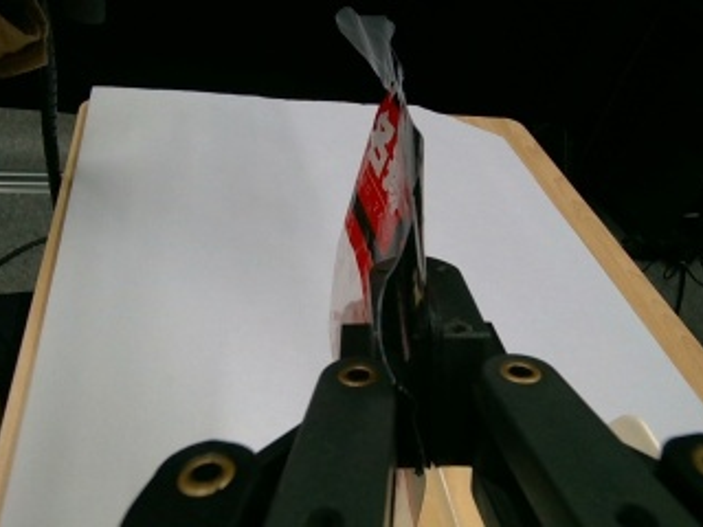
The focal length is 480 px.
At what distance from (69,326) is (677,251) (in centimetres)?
182.7

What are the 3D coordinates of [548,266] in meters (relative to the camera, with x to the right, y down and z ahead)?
(0.201, 0.003, 0.480)

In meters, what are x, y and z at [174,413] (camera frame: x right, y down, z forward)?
(-0.114, 0.097, 0.313)

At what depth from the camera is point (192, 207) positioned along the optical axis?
1.452 feet

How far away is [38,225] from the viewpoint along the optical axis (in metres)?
1.240

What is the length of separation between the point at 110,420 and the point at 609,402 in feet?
1.211

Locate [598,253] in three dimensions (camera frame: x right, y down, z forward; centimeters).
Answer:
(28.2, -1.1, 53.1)

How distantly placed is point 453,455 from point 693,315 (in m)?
1.843

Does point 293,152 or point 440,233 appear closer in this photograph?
point 440,233

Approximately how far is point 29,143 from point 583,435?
173.3cm

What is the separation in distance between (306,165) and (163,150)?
144 mm

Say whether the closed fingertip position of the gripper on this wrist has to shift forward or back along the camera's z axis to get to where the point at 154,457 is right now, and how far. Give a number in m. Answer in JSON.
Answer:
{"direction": "forward", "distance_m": 0.181}

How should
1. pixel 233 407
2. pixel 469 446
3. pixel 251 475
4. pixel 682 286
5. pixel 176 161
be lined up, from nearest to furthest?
pixel 251 475 < pixel 469 446 < pixel 233 407 < pixel 176 161 < pixel 682 286

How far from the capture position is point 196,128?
0.522m

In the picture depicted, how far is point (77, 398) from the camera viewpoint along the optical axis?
12.18 inches

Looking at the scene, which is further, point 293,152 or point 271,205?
point 293,152

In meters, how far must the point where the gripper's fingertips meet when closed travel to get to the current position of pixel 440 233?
0.380

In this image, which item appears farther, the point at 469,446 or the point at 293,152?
the point at 293,152

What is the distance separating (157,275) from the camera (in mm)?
385

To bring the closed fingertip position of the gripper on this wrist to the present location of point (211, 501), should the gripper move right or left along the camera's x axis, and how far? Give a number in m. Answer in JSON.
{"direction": "left", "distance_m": 0.028}

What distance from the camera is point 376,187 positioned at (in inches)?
4.09

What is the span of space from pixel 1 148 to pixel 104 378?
4.684ft

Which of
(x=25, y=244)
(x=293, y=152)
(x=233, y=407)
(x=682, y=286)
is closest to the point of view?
(x=233, y=407)

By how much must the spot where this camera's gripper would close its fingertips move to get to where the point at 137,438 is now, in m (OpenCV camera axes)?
(-0.145, 0.101, 0.187)

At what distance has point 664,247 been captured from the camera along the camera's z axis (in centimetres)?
158.1

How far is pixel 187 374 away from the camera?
333 millimetres

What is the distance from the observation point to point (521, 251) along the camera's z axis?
1.600 feet
